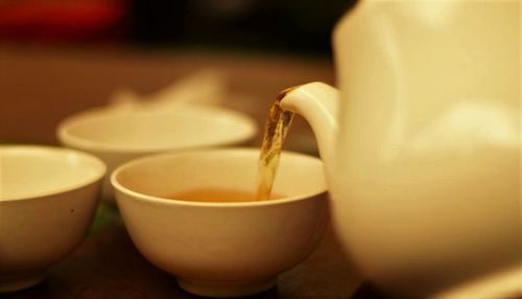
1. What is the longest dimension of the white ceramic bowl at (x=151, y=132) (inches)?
Around 4 inches
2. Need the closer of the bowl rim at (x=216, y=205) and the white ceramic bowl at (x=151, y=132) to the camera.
The bowl rim
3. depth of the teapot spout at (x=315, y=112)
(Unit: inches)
Around 17 inches
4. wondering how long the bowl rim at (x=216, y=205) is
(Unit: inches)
Around 3 inches
